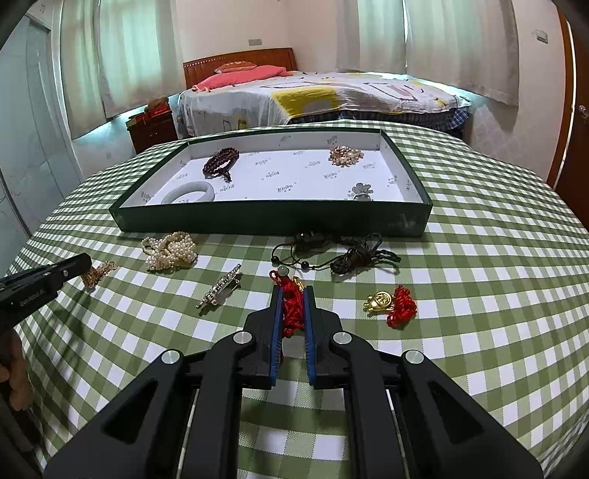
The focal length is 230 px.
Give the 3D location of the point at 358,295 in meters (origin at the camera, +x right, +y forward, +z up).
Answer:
(0.043, 0.150, -0.038)

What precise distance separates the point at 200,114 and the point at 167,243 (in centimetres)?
140.7

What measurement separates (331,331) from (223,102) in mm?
1046

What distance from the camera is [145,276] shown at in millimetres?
177

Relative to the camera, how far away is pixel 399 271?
0.527 ft

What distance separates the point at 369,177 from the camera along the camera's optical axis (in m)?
0.267

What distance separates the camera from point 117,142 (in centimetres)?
179.4

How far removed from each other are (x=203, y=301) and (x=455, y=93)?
6.057 feet

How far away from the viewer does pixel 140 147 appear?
1736mm

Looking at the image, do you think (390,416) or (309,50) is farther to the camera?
(309,50)

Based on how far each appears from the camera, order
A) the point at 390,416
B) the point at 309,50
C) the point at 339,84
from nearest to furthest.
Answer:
the point at 390,416
the point at 339,84
the point at 309,50

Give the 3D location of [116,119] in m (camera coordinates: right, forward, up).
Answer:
(-1.870, 1.644, 1.248)

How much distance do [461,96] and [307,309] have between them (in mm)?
1818

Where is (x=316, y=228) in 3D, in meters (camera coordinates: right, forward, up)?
(0.018, 0.189, 0.009)

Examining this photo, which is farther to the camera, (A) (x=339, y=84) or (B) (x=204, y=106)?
(B) (x=204, y=106)

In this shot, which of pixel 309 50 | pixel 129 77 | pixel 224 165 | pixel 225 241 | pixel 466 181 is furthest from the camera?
pixel 309 50

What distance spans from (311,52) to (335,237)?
287.8 centimetres

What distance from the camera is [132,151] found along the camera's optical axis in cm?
196.0

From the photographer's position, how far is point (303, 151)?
34.1cm

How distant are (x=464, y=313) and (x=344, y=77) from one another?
1.515 metres

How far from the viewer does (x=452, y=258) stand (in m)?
0.162

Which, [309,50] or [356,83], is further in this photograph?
[309,50]

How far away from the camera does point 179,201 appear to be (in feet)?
0.867
